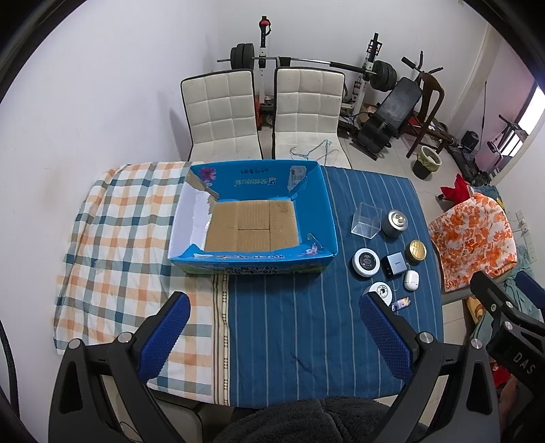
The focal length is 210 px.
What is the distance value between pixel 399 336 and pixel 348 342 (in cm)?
40.9

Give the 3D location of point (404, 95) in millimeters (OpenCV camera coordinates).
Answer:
(1189, -1238, 1318)

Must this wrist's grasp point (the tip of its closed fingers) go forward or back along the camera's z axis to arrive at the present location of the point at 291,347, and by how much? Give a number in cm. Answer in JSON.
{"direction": "forward", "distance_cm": 27.3}

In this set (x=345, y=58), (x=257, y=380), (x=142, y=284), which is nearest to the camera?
(x=257, y=380)

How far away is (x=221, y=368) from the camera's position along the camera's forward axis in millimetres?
374

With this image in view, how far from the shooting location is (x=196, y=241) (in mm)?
485

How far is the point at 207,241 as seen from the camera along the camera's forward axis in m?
0.506

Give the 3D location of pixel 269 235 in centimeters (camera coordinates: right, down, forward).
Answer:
(-1.1, 1.0, 52.1)

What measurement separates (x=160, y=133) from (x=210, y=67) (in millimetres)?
1046

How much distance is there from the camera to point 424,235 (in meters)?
0.537

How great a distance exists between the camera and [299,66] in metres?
0.851

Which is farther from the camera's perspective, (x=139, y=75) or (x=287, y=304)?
(x=139, y=75)

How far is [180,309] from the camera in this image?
10.4cm

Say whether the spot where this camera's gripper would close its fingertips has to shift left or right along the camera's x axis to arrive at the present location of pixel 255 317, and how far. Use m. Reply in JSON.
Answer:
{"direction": "left", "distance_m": 0.039}

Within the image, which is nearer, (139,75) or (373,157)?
(139,75)

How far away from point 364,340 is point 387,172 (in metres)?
1.660

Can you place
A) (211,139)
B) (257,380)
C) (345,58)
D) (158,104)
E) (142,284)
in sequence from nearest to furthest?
(257,380)
(142,284)
(158,104)
(211,139)
(345,58)

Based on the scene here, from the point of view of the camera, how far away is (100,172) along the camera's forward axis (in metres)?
0.566

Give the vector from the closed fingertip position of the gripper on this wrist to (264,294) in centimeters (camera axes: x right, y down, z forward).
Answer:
(-2.0, 10.6, 32.4)

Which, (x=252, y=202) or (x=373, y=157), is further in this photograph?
(x=373, y=157)

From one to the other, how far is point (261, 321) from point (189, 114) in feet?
3.629

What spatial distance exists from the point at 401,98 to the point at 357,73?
0.535m

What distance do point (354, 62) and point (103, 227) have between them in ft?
7.789

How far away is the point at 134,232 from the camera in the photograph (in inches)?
19.92

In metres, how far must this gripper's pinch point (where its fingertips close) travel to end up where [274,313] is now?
0.338

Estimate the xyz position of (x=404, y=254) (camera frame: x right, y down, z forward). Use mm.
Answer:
(375, 64, 511)

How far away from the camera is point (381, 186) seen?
0.609m
